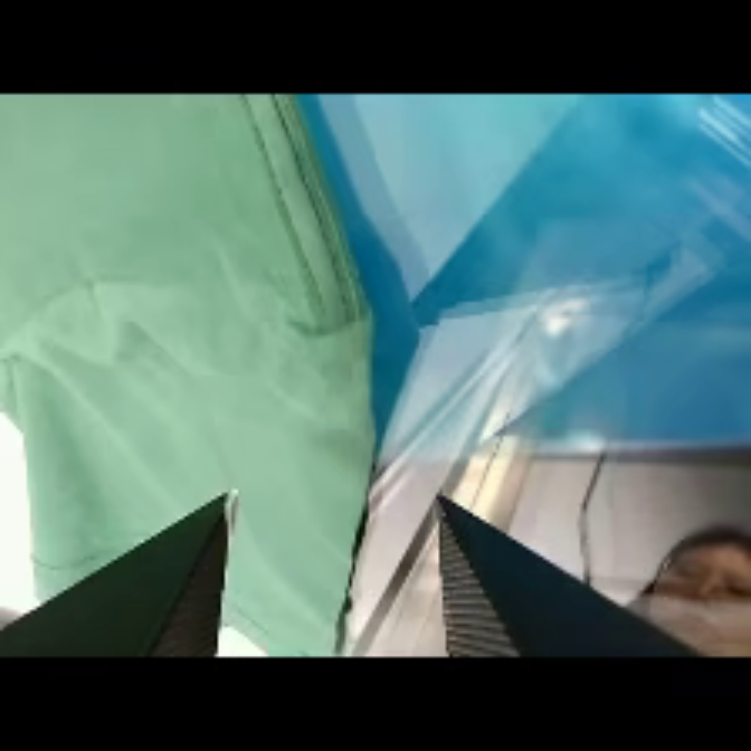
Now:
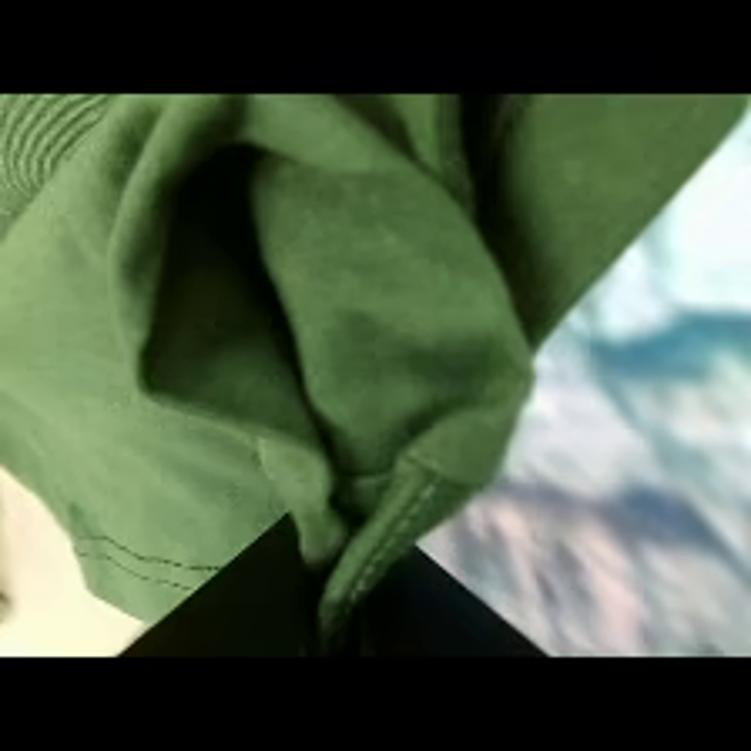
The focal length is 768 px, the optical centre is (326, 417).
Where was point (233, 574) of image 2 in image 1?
on the gripper
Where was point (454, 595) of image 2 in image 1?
on the gripper
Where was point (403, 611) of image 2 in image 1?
on the gripper
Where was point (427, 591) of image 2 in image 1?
on the gripper
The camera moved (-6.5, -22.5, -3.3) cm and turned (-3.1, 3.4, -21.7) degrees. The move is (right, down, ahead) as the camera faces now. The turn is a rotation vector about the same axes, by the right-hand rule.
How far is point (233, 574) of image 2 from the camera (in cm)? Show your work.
Same point in image 1: it moves with the camera, so can't triangulate
Depth by eye: about 12.5 cm
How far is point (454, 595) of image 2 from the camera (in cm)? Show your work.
Same point in image 1: it moves with the camera, so can't triangulate
Depth by eye: about 12.0 cm
